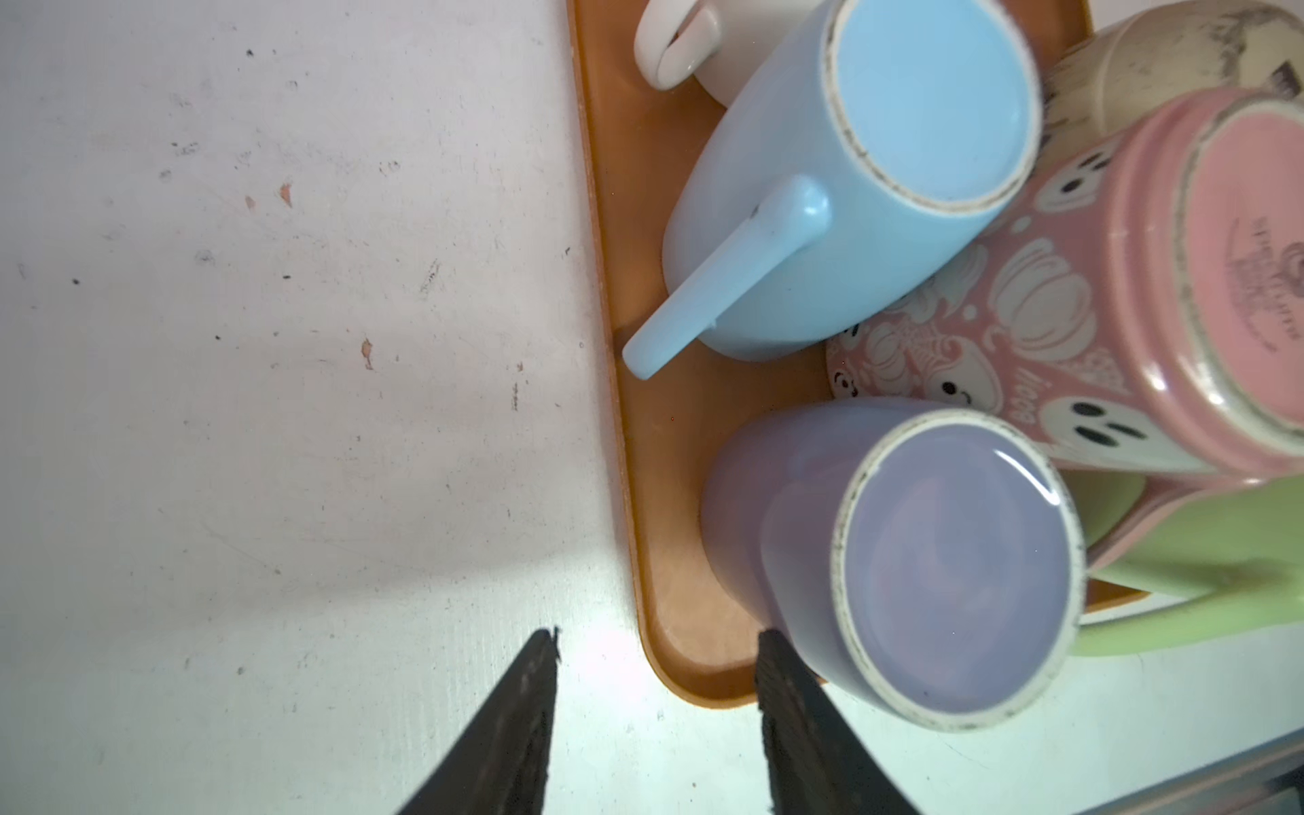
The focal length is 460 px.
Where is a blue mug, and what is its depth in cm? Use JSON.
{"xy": [871, 151], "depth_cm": 9.7}
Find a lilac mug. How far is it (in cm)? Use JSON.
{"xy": [894, 533], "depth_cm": 11.2}
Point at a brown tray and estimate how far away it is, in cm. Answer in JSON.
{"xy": [681, 411], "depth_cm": 19.1}
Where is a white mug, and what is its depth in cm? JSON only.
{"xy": [731, 35], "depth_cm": 17.6}
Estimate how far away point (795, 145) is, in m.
0.104
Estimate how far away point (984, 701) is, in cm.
11.2
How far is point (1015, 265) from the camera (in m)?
0.119
